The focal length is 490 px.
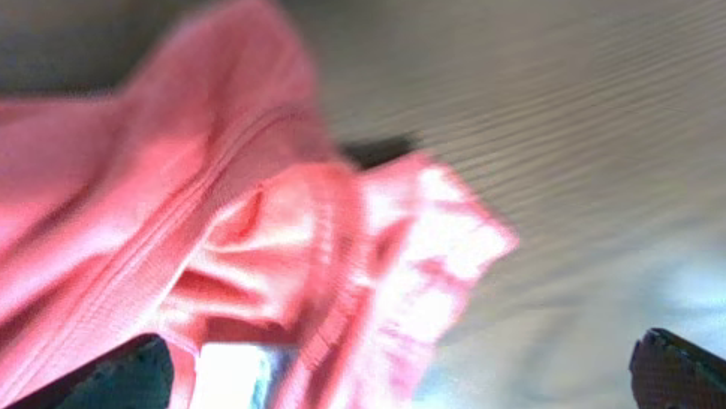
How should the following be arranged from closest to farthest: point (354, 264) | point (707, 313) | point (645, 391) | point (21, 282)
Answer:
point (645, 391), point (21, 282), point (354, 264), point (707, 313)

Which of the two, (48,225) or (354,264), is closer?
(48,225)

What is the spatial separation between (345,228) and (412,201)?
0.109ft

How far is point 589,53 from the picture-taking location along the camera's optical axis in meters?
0.237

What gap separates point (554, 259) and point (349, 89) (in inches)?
5.30

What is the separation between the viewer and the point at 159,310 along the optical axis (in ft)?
0.617

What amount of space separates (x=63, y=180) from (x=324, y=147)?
9.1cm

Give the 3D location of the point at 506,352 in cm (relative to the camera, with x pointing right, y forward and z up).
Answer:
(7.2, 23.9, -7.4)

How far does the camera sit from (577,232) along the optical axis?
245 mm

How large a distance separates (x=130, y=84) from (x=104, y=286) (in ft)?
0.237

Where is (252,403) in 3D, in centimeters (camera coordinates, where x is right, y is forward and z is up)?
(-4.5, 20.5, -8.1)

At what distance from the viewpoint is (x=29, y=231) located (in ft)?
0.557

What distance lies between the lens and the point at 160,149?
0.582 feet

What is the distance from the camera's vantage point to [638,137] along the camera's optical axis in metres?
0.251

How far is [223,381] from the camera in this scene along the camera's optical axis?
200 millimetres

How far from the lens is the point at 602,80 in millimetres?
241

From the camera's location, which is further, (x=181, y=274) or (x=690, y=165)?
(x=690, y=165)

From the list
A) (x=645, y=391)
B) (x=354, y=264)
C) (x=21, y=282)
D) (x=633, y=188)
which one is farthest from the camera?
(x=633, y=188)

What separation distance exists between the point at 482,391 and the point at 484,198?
95mm

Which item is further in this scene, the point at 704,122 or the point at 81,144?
the point at 704,122

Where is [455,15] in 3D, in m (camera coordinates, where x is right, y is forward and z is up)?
(0.042, 0.214, 0.086)

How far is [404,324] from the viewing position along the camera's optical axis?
221mm
